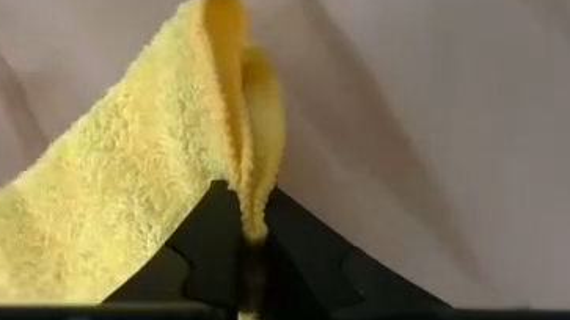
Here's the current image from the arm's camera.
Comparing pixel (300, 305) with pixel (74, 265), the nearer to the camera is pixel (300, 305).
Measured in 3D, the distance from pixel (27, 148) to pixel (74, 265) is 6 cm.
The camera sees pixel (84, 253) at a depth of 17 cm.
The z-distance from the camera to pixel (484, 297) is 16 cm.
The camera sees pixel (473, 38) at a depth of 18 cm.
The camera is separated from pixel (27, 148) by 19 cm.
